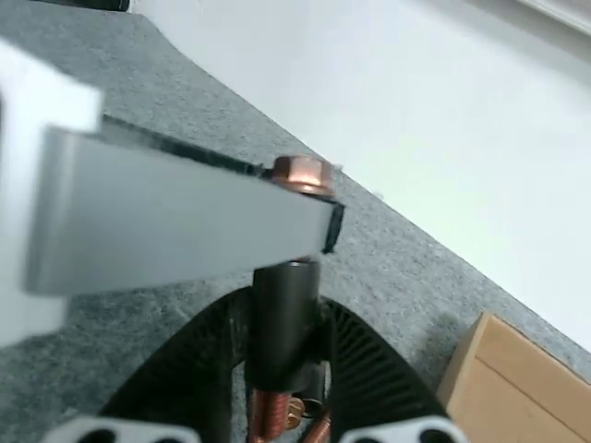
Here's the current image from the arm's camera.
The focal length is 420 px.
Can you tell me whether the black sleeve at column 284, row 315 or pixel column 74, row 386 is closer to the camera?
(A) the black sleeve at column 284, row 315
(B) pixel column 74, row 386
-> (A) the black sleeve at column 284, row 315
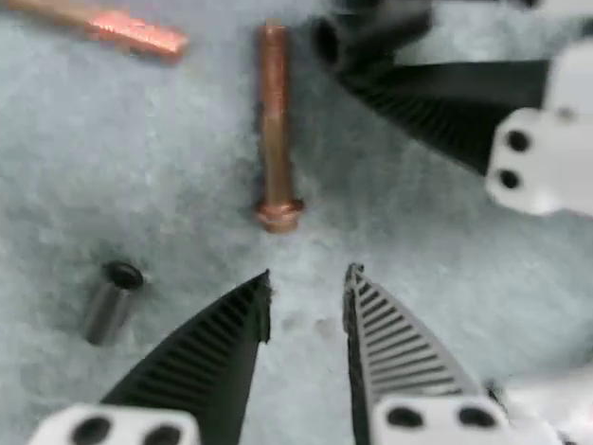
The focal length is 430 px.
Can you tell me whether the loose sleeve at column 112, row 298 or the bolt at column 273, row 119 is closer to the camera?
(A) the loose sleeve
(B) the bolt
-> (B) the bolt
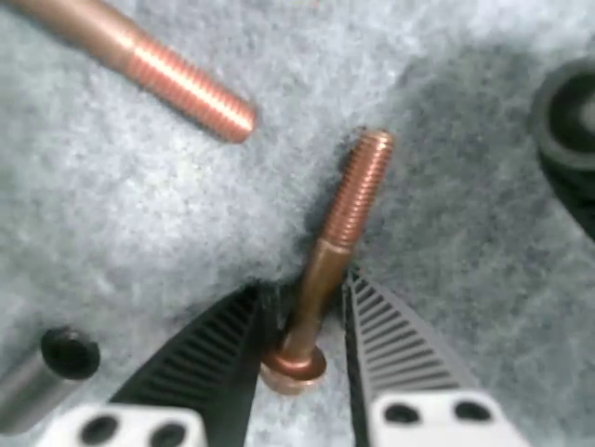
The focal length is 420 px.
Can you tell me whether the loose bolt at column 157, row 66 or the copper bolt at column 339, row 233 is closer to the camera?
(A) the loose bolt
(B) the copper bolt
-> (A) the loose bolt
